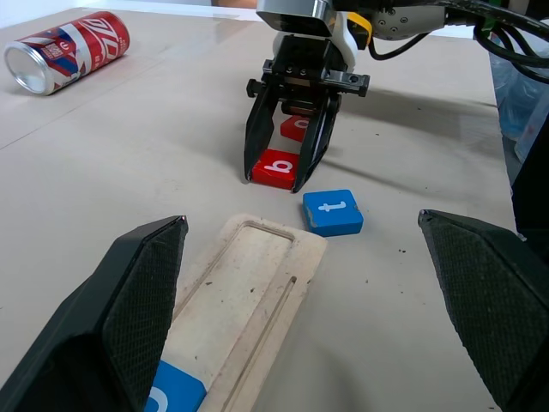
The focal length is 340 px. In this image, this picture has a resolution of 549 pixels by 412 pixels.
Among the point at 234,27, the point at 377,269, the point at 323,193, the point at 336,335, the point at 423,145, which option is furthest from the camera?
the point at 234,27

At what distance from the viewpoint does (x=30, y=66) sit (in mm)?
327

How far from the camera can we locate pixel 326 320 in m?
0.156

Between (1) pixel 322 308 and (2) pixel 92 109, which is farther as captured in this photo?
(2) pixel 92 109

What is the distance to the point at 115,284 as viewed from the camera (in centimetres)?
6.3

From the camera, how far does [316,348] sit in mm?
146

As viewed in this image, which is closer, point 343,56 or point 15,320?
point 15,320

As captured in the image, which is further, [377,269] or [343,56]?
[343,56]

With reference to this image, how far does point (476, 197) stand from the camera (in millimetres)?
221

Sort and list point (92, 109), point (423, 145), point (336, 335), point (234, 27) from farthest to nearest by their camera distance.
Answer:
point (234, 27) → point (92, 109) → point (423, 145) → point (336, 335)

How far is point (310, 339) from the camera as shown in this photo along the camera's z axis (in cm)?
14.9

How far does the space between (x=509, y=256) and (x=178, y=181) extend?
0.208 m

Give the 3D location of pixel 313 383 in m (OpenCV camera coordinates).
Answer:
(0.016, 0.071, 0.135)

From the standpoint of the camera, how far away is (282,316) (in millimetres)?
155

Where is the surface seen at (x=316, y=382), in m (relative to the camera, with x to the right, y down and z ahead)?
(0.017, 0.071, 0.135)

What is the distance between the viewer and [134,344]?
6.6 centimetres

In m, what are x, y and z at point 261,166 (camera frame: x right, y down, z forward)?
(-0.009, -0.027, 0.235)

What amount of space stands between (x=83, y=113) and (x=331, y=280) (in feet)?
0.951

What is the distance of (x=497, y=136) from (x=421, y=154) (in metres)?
0.079

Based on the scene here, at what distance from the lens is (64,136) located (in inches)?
11.44

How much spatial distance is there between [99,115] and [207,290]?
0.779ft

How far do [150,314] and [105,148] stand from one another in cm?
23.9
